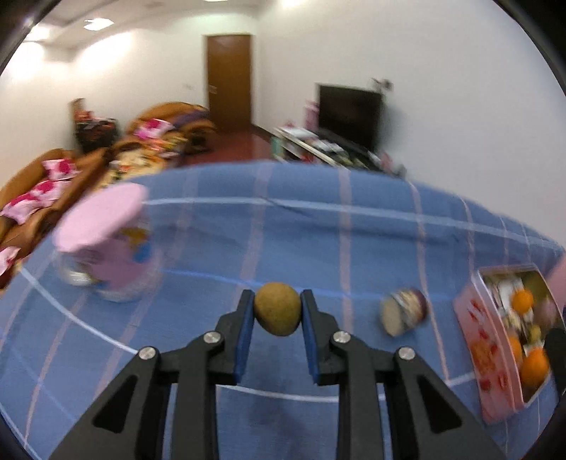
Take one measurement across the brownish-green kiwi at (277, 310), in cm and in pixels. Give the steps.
Physical span: about 2.8 cm
Endpoints: (277, 282), (277, 336)
Span in the image = 336 - 282 = 54 px
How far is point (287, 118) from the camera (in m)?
2.635
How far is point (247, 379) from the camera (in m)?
0.128
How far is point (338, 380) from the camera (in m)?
0.067
